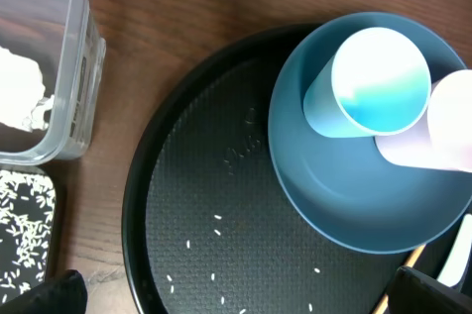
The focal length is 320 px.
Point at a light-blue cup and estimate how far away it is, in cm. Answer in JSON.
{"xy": [367, 97], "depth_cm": 26.6}
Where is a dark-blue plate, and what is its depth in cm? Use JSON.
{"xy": [378, 205], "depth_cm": 30.4}
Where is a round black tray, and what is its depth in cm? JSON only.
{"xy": [201, 175], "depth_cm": 28.4}
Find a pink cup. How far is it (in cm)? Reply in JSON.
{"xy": [459, 140], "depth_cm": 23.5}
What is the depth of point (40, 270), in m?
0.253
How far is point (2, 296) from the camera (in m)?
0.249
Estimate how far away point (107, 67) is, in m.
0.277
